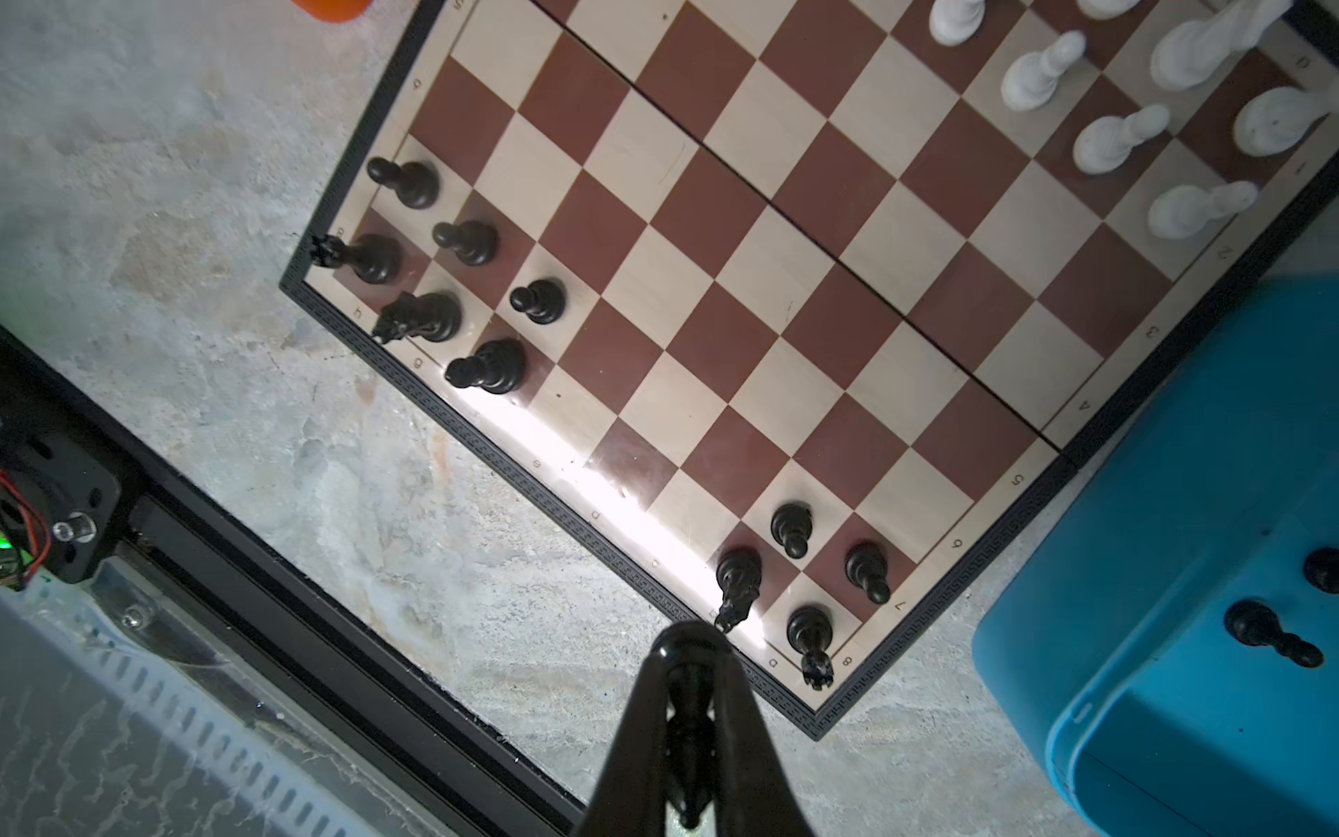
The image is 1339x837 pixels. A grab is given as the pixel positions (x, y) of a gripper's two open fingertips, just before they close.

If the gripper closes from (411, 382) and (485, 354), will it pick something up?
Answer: No

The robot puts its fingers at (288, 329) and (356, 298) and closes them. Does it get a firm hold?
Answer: No

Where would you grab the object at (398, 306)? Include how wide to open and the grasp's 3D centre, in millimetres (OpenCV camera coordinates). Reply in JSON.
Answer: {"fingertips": [[409, 360], [451, 276]], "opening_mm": 36, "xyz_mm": [-99, -33, 181]}

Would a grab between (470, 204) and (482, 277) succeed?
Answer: Yes

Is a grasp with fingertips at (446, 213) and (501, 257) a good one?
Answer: Yes

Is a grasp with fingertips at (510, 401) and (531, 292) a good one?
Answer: No

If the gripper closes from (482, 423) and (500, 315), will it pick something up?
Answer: Yes

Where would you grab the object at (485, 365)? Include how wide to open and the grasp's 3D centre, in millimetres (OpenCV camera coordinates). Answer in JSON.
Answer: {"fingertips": [[454, 425], [536, 312]], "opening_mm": 54, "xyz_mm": [-74, -15, 180]}

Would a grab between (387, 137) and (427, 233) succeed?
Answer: Yes

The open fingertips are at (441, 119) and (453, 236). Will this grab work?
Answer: No

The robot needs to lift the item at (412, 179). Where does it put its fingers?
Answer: [[365, 185], [459, 188]]

